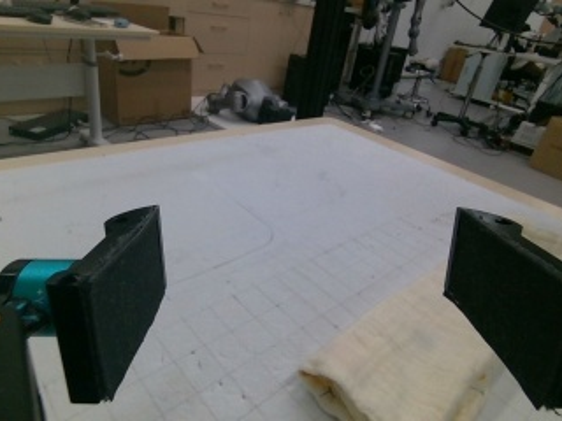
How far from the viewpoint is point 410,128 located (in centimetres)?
336.9

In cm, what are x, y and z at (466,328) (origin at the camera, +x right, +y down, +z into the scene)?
(11.7, 7.5, 24.3)

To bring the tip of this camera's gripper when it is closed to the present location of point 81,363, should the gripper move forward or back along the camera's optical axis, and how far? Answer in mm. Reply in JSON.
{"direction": "back", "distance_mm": 49}

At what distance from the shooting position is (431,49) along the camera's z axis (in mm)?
3825

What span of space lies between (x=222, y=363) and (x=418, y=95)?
408.6 centimetres

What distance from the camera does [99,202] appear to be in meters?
0.34

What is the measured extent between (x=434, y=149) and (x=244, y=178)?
2815mm

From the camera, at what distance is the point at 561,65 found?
3287 millimetres

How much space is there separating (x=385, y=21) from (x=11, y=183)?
13.098ft

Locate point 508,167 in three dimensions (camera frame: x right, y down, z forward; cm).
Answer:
(167.1, -31.7, 284.4)

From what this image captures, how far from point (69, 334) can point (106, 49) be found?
2431mm

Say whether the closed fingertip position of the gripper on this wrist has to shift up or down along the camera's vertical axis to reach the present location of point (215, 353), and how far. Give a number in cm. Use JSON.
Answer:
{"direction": "down", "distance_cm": 7.5}

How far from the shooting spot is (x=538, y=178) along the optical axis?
272.8 centimetres

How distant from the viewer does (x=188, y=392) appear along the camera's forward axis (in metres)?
0.20

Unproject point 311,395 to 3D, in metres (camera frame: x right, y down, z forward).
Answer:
(0.016, 0.100, 0.205)

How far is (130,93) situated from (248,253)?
7.556 ft

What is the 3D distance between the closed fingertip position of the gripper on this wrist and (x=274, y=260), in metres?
0.19

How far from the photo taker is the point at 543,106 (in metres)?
3.20

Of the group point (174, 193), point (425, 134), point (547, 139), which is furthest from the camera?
point (425, 134)

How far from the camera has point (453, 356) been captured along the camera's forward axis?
222 mm

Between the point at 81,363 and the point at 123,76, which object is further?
the point at 123,76

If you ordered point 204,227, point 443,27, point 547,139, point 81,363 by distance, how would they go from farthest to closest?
point 443,27 > point 547,139 > point 204,227 > point 81,363

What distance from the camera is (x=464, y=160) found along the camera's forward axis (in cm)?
281.8

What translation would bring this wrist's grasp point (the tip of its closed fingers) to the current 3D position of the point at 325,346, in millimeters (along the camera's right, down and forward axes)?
(19, 69, 101)

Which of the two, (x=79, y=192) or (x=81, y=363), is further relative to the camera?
(x=79, y=192)

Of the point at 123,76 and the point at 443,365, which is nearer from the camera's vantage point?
the point at 443,365

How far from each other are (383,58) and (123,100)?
2.40m
